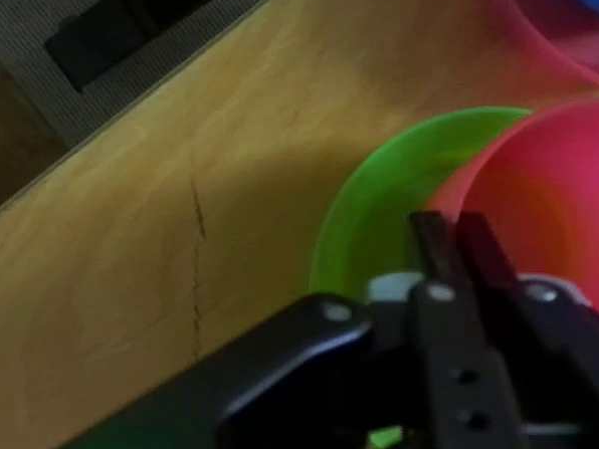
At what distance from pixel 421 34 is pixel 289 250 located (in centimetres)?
9.5

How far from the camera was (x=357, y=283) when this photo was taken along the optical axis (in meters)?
0.243

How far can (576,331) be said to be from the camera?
0.370 ft

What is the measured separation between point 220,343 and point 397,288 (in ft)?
0.471

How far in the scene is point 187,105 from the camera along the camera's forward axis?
271 millimetres

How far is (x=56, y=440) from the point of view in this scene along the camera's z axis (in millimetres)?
272

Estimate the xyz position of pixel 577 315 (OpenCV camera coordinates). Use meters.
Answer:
(0.045, 0.015, 0.121)

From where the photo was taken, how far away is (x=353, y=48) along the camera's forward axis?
0.896 feet

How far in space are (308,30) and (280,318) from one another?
0.176 meters

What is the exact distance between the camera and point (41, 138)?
1.033 metres

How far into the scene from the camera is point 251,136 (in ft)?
0.893

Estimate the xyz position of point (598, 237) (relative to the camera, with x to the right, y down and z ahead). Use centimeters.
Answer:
(9.4, 0.4, 23.0)

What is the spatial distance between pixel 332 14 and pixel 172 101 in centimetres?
6.8

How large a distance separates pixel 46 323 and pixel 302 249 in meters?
0.096

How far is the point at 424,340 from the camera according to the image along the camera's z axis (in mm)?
107

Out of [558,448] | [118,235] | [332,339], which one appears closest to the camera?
[558,448]

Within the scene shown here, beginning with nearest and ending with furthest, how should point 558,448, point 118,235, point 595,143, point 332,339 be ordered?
point 558,448, point 332,339, point 595,143, point 118,235

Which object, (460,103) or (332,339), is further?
(460,103)

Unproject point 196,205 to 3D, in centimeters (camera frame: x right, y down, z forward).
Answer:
(-3.8, -0.7, 27.2)

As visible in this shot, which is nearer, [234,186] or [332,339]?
[332,339]

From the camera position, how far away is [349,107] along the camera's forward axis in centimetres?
27.4

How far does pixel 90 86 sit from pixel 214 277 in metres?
0.830

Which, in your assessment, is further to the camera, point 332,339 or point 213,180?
point 213,180
